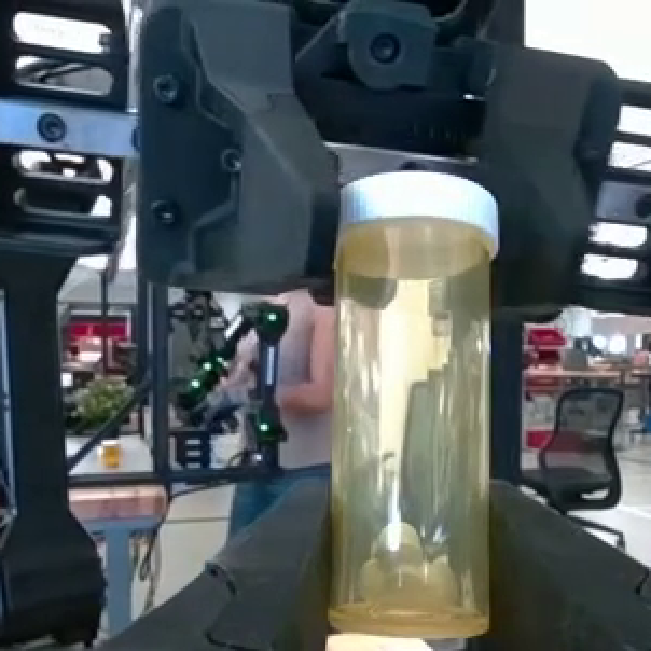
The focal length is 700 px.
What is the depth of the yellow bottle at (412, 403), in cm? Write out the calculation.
Physical size ≈ 6.7 cm
Opposite edges: (407, 637), (418, 173)
Size in pixels = √((418 - 407)² + (637 - 173)²) = 464 px
Distance = focal length · physical size / size in pixels = 700 · 6.7 / 464 = 10.1 cm
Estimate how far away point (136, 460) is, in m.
1.718
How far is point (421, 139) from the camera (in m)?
0.158
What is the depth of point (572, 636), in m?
0.072
